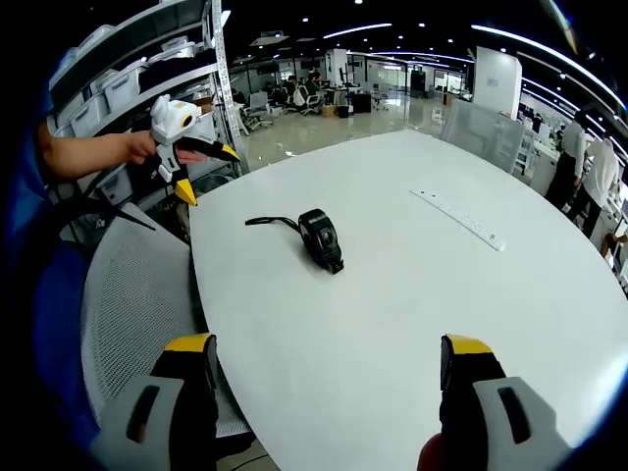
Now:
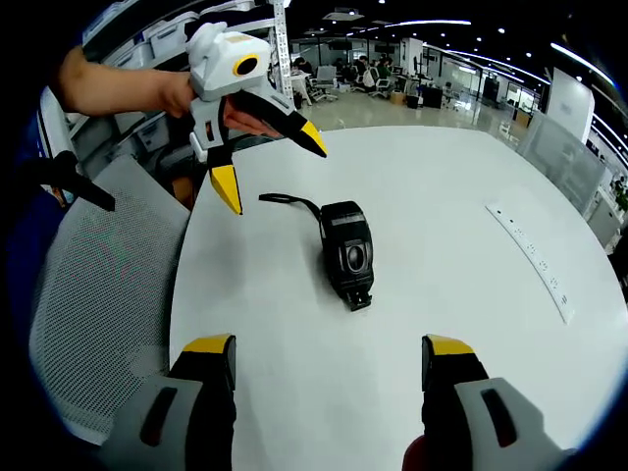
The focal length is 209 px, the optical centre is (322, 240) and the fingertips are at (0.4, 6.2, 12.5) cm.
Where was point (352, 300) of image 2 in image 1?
[332, 266]
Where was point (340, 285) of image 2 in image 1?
[322, 258]
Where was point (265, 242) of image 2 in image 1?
[260, 251]
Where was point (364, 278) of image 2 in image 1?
[335, 250]
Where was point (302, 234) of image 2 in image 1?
[286, 239]
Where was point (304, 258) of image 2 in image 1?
[293, 252]
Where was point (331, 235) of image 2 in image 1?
[310, 229]
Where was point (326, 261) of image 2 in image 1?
[308, 249]
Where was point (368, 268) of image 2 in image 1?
[336, 243]
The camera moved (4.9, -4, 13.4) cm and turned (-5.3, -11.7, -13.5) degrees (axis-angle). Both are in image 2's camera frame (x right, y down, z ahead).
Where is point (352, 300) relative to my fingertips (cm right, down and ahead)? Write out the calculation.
Match in image 1: (332, 266)
Lens distortion: small
Corrected for the turn = (332, 266) rotated by (5.3, 11.7, 13.5) degrees = (371, 254)
Shift in y = 254 - 300 = -46 px
Pixels from centre = 254 - 240 = 14 px
Depth = (focal length * move down - pixels from centre * move ahead) / shift = (209 * (-4) - 14 * 13.4) / (-46) = (-836 - 187.6) / (-46) = -1023.6 / (-46) = 22.3 cm
Right of the camera ~ 3.4 cm
Down from the camera ~ 6.6 cm
From the fingertips = (right, down, depth) - fingertips = (3.4, 6.6, 22.3) - (0.4, 6.2, 12.5) = (3.0, 0.4, 9.8) cm
Would closing now pinch that exact spot? no
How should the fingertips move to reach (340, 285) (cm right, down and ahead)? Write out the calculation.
Match in image 1: (322, 258)
Lens distortion: small
Corrected for the turn = (322, 258) rotated by (5.3, 11.7, 13.5) degrees = (363, 243)
Shift in y = 243 - 285 = -42 px
Pixels from centre = 243 - 240 = 3 px
Depth = (focal length * move down - pixels from centre * move ahead) / shift = (209 * (-4) - 3 * 13.4) / (-42) = (-836 - 40.2) / (-42) = -876.2 / (-42) = 20.9 cm
Right of the camera = (x - centre x) * depth / focal length = (340 - 322) * 20.9 / 209 = 1.8 cm
Down from the camera = (y - centre y) * depth / focal length = (285 - 240) * 20.9 / 209 = 4.5 cm
From the fingertips = (right, down, depth) - fingertips = (1.8, 4.5, 20.9) - (0.4, 6.2, 12.5) = (1.4, -1.7, 8.4) cm
Would closing now pinch that exact spot? no
